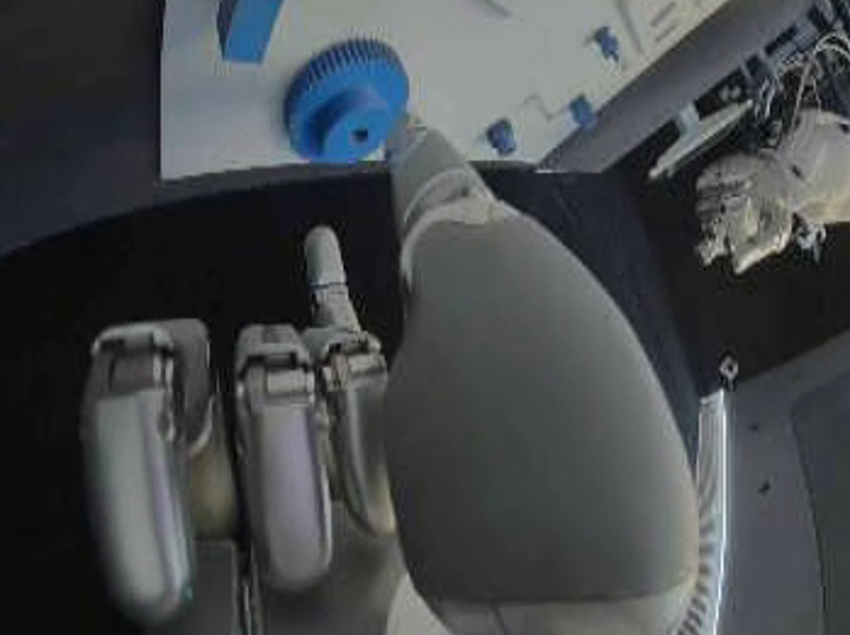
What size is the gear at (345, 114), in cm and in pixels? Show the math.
Actual size ≈ 4.6 cm
Endpoints: (345, 42), (345, 161)
Size in pixels = 161 − 42 = 119 px
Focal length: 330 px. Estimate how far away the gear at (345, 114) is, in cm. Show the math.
Distance from the camera = focal length × actual size ÷ size in pixels = 330 × 4.6 ÷ 119 = 12.8 cm
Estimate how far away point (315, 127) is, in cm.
13.5
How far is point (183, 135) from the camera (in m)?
0.11
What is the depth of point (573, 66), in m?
0.22
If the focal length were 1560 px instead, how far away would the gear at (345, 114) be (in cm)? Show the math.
Distance from the camera = focal length × actual size ÷ size in pixels = 1560 × 4.6 ÷ 119 = 60.3 cm
